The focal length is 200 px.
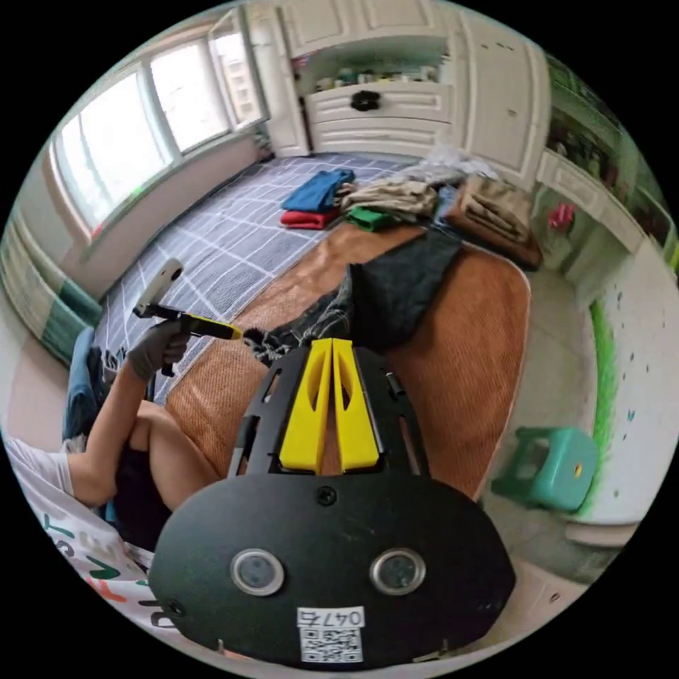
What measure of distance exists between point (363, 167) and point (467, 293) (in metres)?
1.199

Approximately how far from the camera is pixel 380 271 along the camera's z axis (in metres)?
0.523

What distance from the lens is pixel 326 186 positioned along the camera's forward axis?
0.679 metres

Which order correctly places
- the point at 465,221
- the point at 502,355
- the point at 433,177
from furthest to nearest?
the point at 433,177 > the point at 465,221 > the point at 502,355

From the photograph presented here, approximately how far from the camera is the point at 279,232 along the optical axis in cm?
72.8

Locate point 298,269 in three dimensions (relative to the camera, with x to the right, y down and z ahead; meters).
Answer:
(-0.138, -0.242, 0.596)

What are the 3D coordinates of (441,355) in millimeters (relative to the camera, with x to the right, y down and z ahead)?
(218, 21, 400)

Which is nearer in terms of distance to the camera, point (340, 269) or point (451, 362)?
point (451, 362)

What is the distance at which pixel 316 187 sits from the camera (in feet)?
2.284

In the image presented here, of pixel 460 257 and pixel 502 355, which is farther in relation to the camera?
pixel 460 257

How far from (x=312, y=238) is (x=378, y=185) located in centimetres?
34.6

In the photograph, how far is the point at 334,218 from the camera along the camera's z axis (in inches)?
27.60

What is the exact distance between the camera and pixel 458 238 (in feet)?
1.839

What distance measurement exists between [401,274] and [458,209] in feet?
1.091

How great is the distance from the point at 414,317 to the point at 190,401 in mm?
596

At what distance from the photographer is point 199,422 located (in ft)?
1.266

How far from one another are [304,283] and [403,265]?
29.0 centimetres

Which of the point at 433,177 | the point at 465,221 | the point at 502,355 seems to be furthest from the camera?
the point at 433,177

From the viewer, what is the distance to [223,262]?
2.262 ft

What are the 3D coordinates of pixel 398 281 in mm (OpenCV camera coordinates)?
(150, -167, 494)

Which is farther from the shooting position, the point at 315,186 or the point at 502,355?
the point at 315,186

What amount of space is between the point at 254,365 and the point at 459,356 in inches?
18.60

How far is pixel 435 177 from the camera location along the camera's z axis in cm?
63.7
